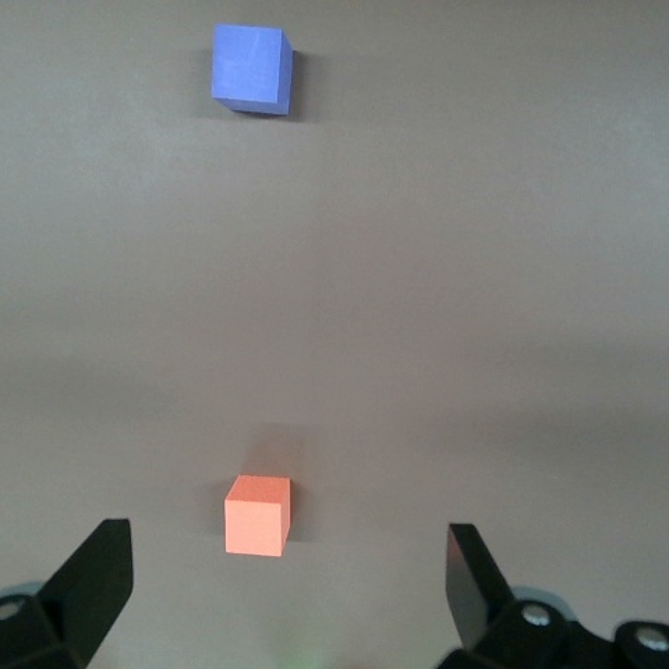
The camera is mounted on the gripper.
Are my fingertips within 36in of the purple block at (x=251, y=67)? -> yep
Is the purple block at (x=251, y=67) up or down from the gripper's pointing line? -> up
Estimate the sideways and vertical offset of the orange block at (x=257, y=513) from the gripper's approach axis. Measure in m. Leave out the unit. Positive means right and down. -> [-0.062, 0.173]
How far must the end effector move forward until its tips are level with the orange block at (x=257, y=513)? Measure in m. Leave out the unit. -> 0.388
